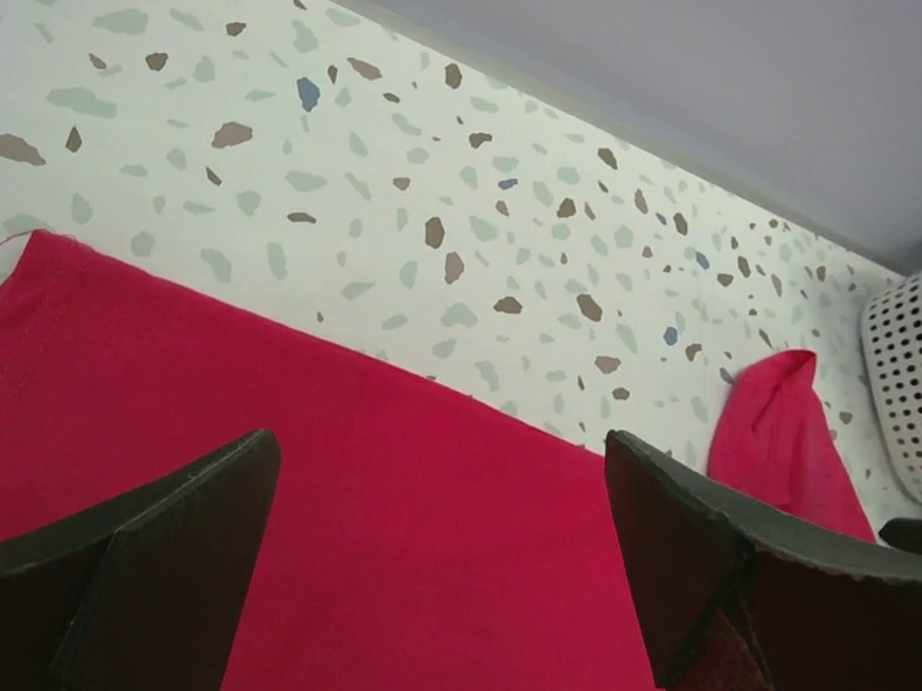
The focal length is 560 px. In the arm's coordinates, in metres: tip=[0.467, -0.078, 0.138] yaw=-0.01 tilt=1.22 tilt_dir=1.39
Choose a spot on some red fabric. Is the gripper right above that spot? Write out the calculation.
Red fabric: pixel (440, 554)
Where the gripper would land: (328, 486)
Offset right in the picture ≈ 0.056 m
Offset up in the picture ≈ -0.029 m
Picture right, in the arm's axes = (cos(yaw), sin(yaw)) = (cos(-0.01), sin(-0.01)) = (1.000, -0.010)
Picture up, in the arm's axes = (-sin(yaw), cos(yaw)) = (0.010, 1.000)
Move = offset right * picture right + offset up * picture up = 0.056 * (1.000, -0.010) + (-0.029) * (0.010, 1.000) = (0.056, -0.030) m
New position = tip + move = (0.467, -0.078) + (0.056, -0.030) = (0.523, -0.108) m
Distance to move = sqrt(0.056^2 + (-0.030)^2) = 0.064 m
Lined up (within 0.02 m)? 0.064 >= 0.02, so no
